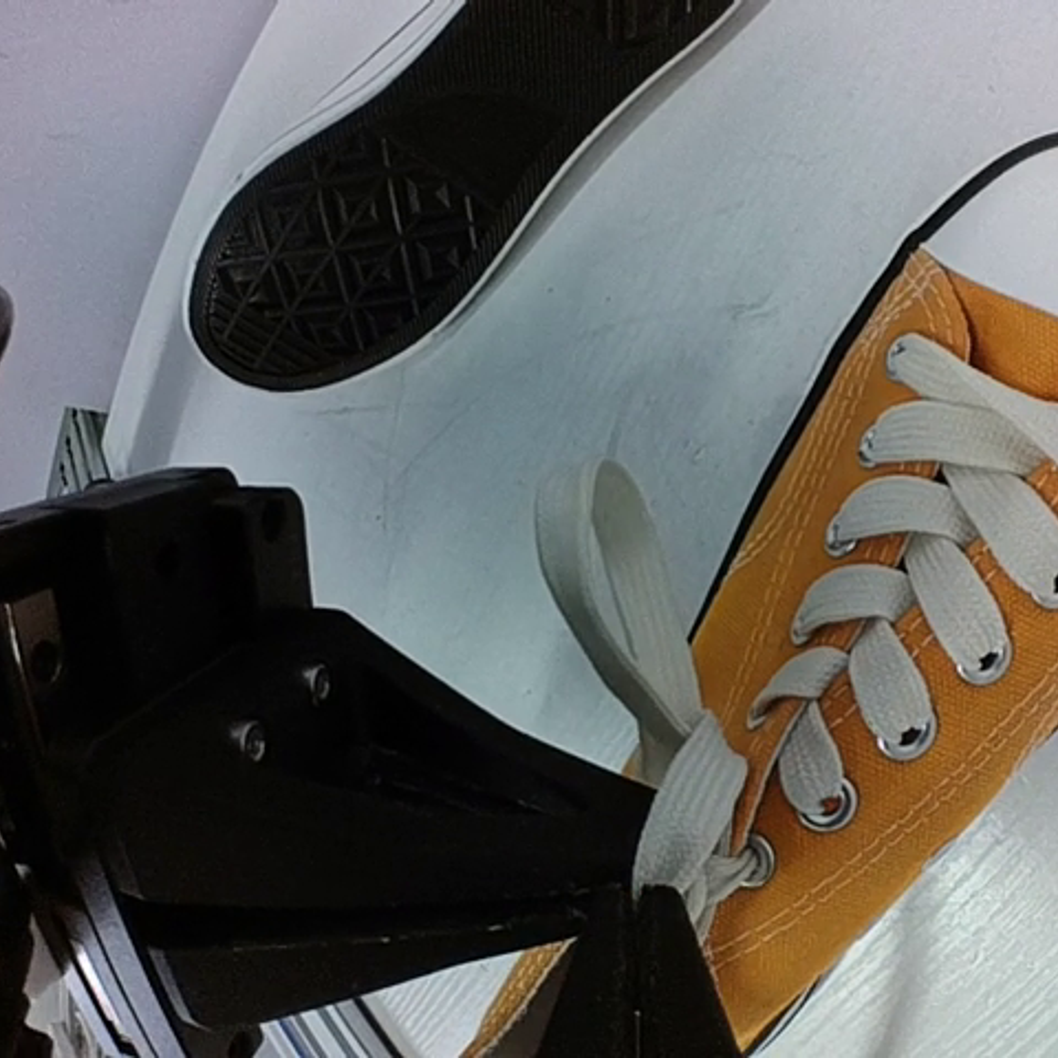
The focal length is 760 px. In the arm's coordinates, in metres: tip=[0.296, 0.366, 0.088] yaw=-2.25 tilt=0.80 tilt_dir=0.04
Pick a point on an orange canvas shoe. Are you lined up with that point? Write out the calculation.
Orange canvas shoe: at (992, 490)
Spot straight below the gripper: (728, 870)
Gap right in the image ≈ 0.038 m
Gap up in the image ≈ 0.059 m
Image right, in the arm's axes = (cos(yaw), sin(yaw)) = (cos(-2.25), sin(-2.25)) = (-0.628, -0.778)
Image up, in the arm's axes = (-sin(yaw), cos(yaw)) = (0.778, -0.628)
Move = gap right × image right + gap up × image up = 0.038 × (-0.628, -0.778) + 0.059 × (0.778, -0.628) = (0.022, -0.067) m
Target = tip + move = (0.296, 0.366) + (0.022, -0.067) = (0.318, 0.299) m
Length of the move = √(0.022² + (-0.067)²) = 0.071 m
Lined up (within 0.02 m)? 0.071 ≥ 0.02, so no
